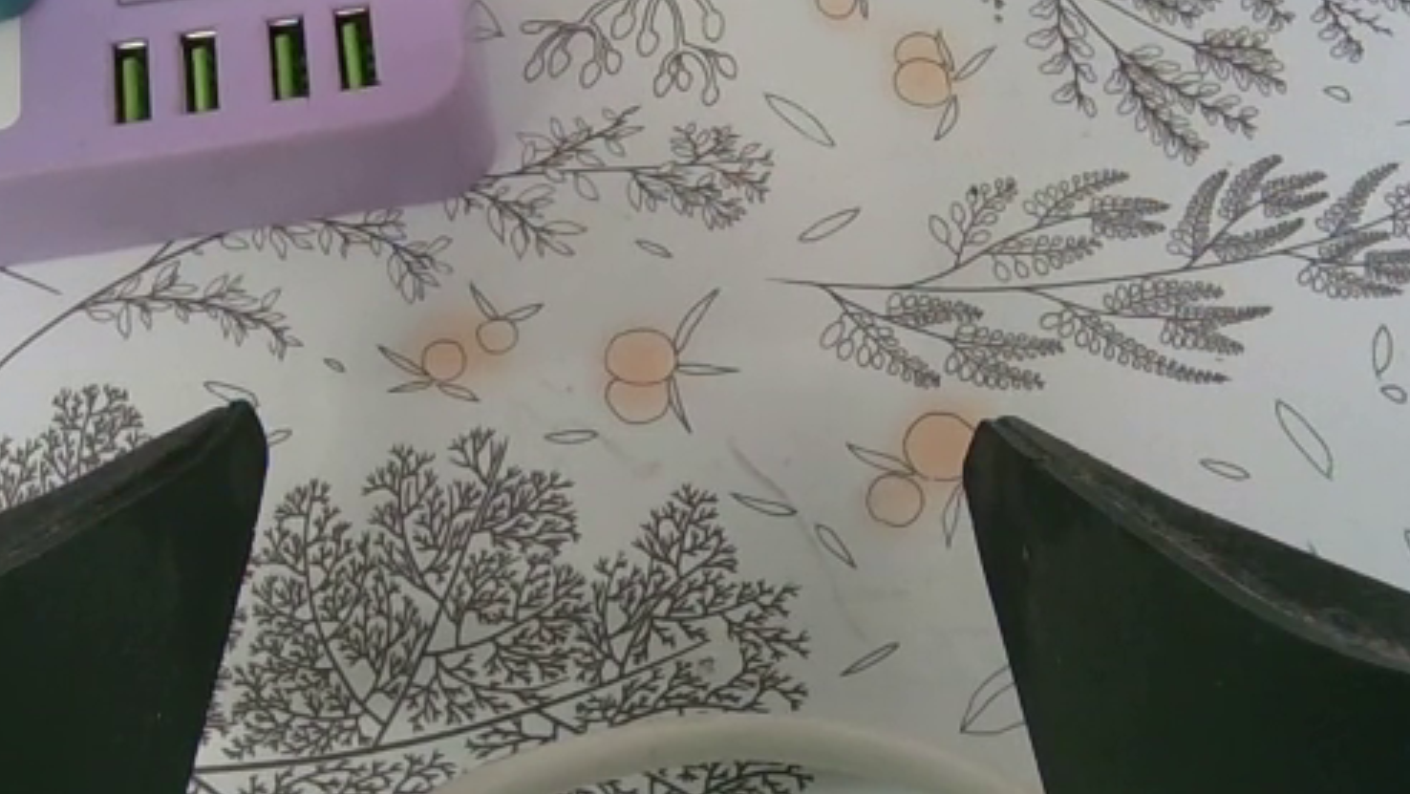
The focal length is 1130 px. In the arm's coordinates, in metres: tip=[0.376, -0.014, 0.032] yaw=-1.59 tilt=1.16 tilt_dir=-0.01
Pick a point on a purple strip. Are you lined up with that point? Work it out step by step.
Purple strip: at (133, 118)
Spot straight below the gripper: (616, 465)
Offset right in the picture ≈ -0.066 m
Offset up in the picture ≈ 0.043 m
Picture right, in the arm's axes = (cos(yaw), sin(yaw)) = (cos(-1.59), sin(-1.59)) = (-0.019, -1.000)
Picture up, in the arm's axes = (-sin(yaw), cos(yaw)) = (1.000, -0.019)
Move = offset right · picture right + offset up · picture up = -0.066 · (-0.019, -1.000) + 0.043 · (1.000, -0.019) = (0.044, 0.065) m
Target = tip + move = (0.376, -0.014) + (0.044, 0.065) = (0.420, 0.051) m
Length of the move = √(0.044² + 0.065²) = 0.078 m
Lined up (within 0.02 m)? 0.078 ≥ 0.02, so no
